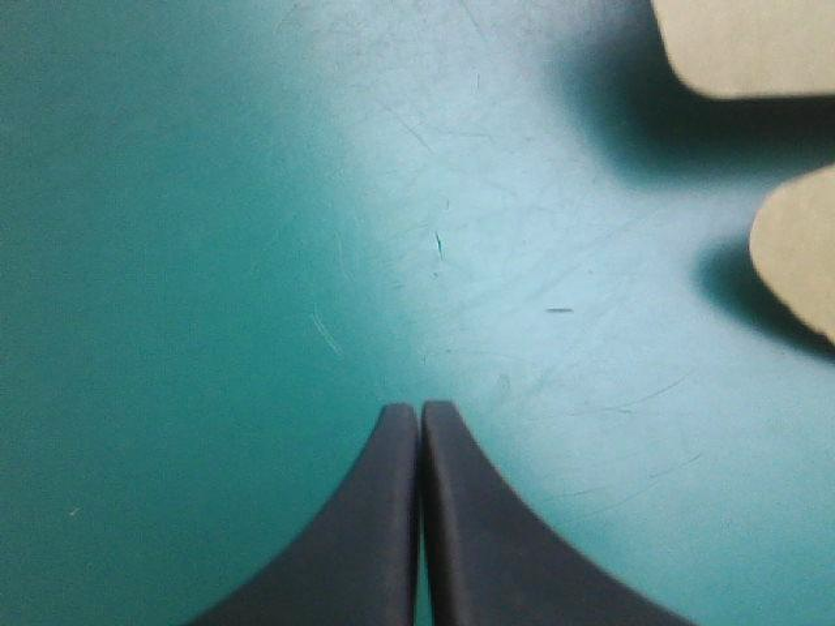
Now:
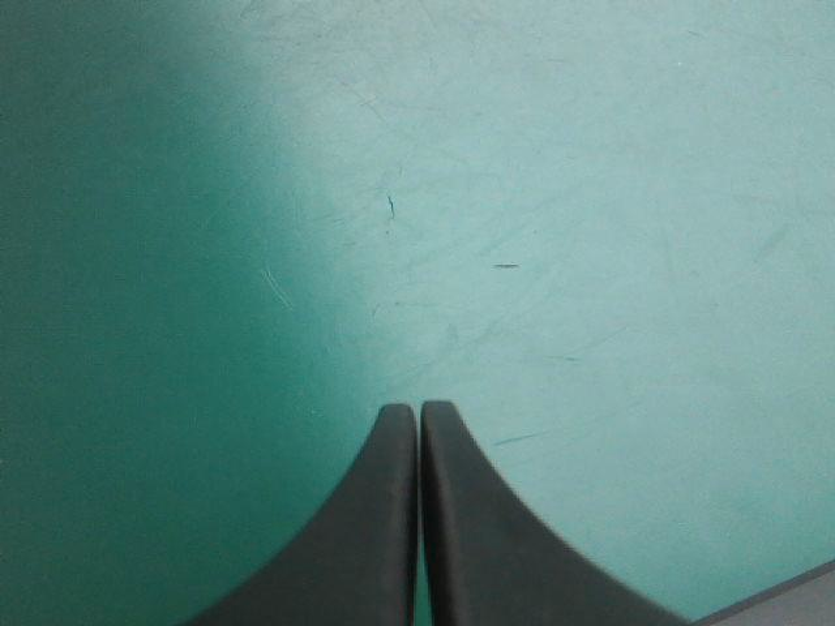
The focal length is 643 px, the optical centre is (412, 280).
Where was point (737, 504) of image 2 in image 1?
[794, 563]
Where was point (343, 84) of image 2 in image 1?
[386, 108]
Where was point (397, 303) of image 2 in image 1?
[447, 350]
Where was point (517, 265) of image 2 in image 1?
[570, 309]
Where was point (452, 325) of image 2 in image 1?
[503, 374]
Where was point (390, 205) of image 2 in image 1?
[438, 244]
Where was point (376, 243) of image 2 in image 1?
[424, 286]
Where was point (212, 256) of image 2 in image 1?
[260, 301]
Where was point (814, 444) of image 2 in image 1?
out of view
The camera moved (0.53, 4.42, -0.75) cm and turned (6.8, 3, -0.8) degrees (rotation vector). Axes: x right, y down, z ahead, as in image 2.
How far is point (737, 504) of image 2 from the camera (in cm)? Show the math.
Same point in image 1: (794, 563)
Lens distortion: small
Corrected for the turn = (794, 563) rotated by (-6.8, -3, 0.8) degrees = (767, 655)
Shift in y = 655 - 504 = 151 px
Pixels from centre = 655 - 280 = 375 px
Depth = (focal length * move down - pixels from centre * move ahead) / shift = (643 * 4.42 - 375 * (-0.75)) / 151 = (2842.06 - (-281.25)) / 151 = 3123.31 / 151 = 20.7 cm
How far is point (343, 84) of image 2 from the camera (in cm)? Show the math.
Same point in image 1: (386, 108)
Lens distortion: small
Corrected for the turn = (386, 108) rotated by (-6.8, -3, 0.8) degrees = (355, 187)
Shift in y = 187 - 84 = 103 px
Pixels from centre = 187 - 280 = -93 px
Depth = (focal length * move down - pixels from centre * move ahead) / shift = (643 * 4.42 - (-93) * (-0.75)) / 103 = (2842.06 - 69.75) / 103 = 2772.31 / 103 = 26.9 cm
